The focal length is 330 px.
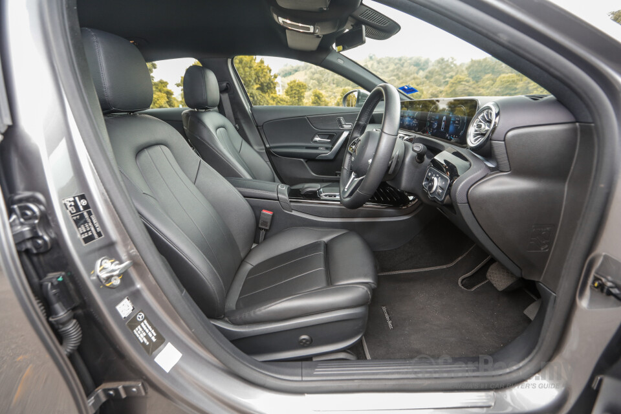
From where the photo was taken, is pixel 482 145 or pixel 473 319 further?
pixel 473 319

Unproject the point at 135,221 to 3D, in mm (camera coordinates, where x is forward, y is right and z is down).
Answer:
(706, -373, 31)

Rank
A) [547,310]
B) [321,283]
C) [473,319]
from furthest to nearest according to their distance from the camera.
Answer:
[473,319] → [321,283] → [547,310]

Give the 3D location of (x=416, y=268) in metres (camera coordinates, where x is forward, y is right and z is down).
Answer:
(1.77, 0.57, 0.33)

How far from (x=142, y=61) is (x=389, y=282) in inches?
56.8

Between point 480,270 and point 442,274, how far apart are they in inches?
7.1

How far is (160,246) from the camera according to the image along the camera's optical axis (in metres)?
0.93

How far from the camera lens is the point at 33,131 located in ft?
1.95

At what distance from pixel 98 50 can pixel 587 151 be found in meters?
1.26

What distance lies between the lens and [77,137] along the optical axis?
629 millimetres

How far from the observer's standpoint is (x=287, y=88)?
291 cm

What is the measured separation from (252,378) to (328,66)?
8.09 ft

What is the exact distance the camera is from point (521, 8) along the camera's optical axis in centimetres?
67

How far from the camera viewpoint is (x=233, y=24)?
2535 millimetres

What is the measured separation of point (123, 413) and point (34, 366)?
0.89 ft

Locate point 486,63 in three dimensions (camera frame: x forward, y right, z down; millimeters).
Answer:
(1220, 648, -527)

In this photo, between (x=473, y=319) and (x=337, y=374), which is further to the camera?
(x=473, y=319)

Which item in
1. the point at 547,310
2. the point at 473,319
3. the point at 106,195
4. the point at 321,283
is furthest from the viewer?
the point at 473,319

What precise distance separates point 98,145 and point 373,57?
91.7 inches

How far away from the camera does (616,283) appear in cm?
69

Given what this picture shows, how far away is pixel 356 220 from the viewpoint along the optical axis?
169 centimetres

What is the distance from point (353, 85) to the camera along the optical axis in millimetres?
2670
